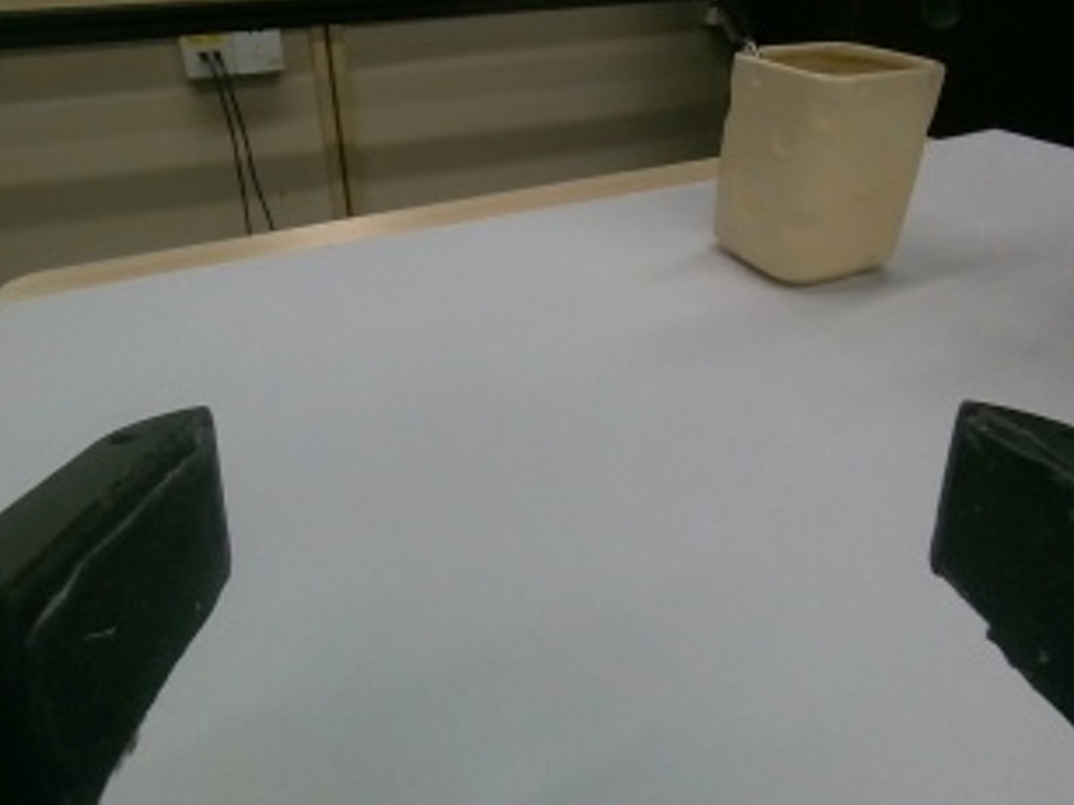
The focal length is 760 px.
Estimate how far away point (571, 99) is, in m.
1.690
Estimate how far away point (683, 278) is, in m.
0.419
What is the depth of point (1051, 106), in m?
0.998
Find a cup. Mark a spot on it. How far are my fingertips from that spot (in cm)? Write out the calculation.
Where the fingertips would meet: at (569, 436), depth ≈ 11.4 cm
Cup: at (827, 162), depth ≈ 36.4 cm
Forward = object depth − fingertip depth = 36.4 − 11.4 = 25.0 cm
Right of the fingertips ≈ 14.6 cm
Down from the fingertips ≈ -11.5 cm
Straight-line distance = √(forward² + right² + down²) = √(25.0² + 14.6² + (-11.5)²) = 31.2 cm
